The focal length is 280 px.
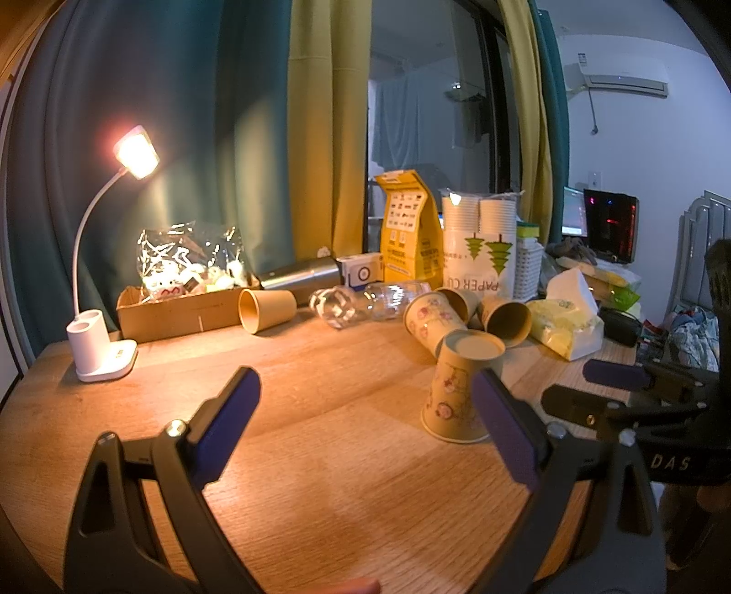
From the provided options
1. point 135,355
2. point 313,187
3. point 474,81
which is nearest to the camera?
point 135,355

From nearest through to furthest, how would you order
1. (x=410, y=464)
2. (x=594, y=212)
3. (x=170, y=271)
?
(x=410, y=464), (x=170, y=271), (x=594, y=212)

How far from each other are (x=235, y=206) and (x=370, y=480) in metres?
0.511

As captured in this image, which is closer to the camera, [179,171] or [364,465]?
[364,465]

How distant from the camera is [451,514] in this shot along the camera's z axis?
0.143m

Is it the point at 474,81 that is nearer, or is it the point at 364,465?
the point at 364,465

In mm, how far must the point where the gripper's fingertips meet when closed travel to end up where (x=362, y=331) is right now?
300

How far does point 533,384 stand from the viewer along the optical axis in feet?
0.910

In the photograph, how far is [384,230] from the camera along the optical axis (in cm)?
63.1

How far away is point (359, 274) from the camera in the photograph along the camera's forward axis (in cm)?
61.6

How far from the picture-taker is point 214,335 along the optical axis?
0.399m

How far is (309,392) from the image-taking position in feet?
0.926

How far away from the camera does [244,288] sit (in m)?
0.430

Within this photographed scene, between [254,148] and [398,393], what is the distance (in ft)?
1.469

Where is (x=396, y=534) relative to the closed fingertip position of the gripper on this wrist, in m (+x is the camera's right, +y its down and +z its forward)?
(0.021, 0.116, 0.000)

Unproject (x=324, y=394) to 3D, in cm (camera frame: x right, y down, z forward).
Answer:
(-4.2, 10.1, 28.1)

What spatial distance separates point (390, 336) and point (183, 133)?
522 millimetres

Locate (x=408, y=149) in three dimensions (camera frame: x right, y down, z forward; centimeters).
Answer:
(25.8, -85.7, 144.8)

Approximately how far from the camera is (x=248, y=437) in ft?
0.693

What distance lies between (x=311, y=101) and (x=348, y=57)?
14.7cm

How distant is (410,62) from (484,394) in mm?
1970

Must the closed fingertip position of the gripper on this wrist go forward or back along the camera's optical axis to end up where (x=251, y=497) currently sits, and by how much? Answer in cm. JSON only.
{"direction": "forward", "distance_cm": 2.1}

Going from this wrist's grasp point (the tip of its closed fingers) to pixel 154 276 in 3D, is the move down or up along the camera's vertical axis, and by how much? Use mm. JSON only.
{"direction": "up", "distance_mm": 68}

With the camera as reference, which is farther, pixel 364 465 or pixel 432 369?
pixel 432 369

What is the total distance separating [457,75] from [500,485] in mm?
1698

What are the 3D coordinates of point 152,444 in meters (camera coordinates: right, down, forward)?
(-0.066, 0.046, 0.060)

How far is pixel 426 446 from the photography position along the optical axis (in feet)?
0.690
